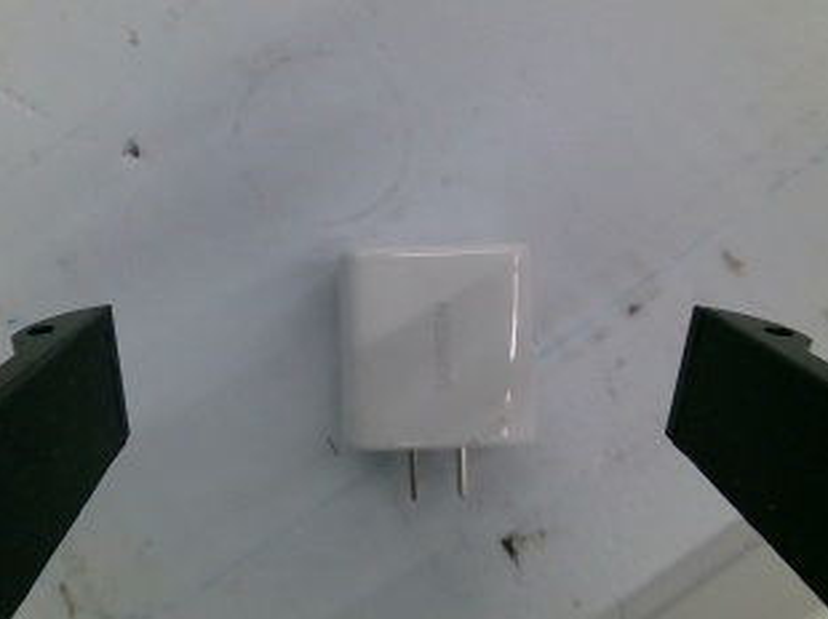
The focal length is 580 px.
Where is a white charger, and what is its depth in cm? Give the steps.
Location: (436, 332)
Edges: (434, 249), (439, 447)
Apparent size = √((439 − 434)² + (447 − 249)²) = 198 px
Actual size ≈ 4.7 cm
Distance from the camera = focal length × actual size / apparent size = 580 × 4.7 / 198 = 13.8 cm
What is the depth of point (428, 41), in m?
0.165
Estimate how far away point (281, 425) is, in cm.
16.3
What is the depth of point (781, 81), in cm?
16.6
